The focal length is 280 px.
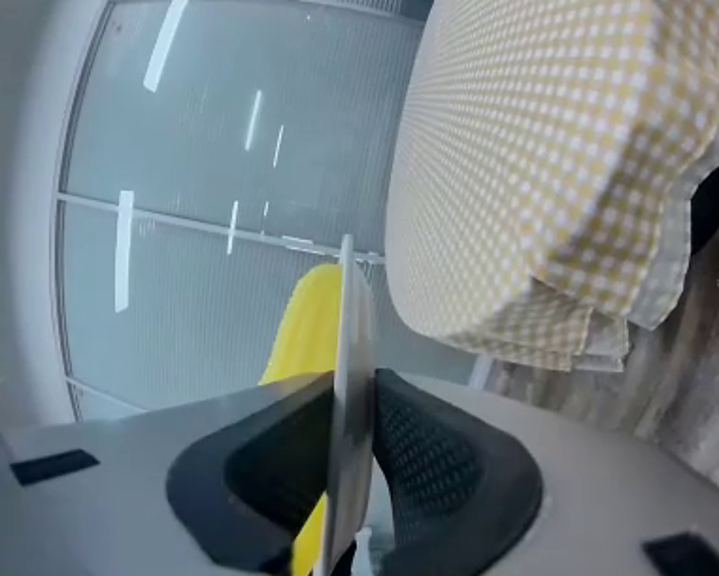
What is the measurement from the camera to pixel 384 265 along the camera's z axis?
1.205m

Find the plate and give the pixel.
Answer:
[350,393]

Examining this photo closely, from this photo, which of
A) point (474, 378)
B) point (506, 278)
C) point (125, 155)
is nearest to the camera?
point (506, 278)

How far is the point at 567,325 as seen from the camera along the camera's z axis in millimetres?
297

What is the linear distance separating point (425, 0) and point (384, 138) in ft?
2.358

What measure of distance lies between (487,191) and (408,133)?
59.9cm

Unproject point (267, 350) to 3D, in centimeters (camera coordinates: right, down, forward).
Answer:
(-41.7, 29.1, 128.0)

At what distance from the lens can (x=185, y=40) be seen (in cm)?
85.2

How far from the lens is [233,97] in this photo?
0.959m

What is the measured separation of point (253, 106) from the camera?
3.214 ft

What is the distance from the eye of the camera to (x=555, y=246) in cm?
20.9

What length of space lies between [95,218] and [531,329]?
1.665 metres

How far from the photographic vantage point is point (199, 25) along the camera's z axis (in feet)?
2.741

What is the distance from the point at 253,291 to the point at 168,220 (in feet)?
1.614

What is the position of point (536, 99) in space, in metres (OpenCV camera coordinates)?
(0.183, -0.184, 0.220)

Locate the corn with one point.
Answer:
(302, 327)

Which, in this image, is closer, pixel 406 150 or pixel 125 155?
pixel 406 150

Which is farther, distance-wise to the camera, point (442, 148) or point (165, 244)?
point (165, 244)

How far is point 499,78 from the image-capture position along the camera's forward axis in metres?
0.289
